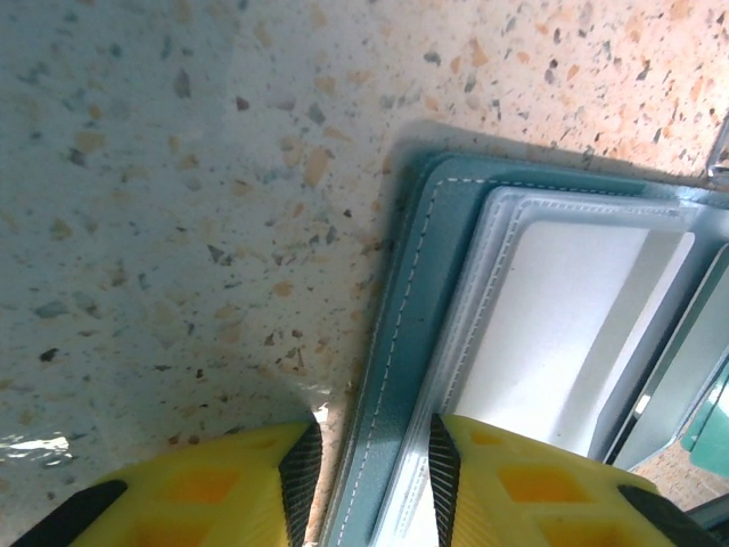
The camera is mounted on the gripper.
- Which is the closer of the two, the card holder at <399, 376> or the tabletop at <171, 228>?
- The tabletop
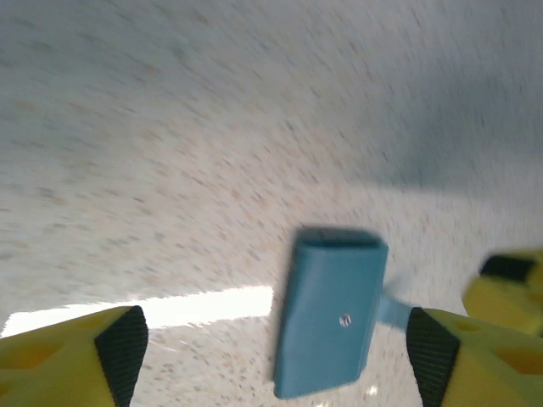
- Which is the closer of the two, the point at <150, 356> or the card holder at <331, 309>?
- The point at <150, 356>
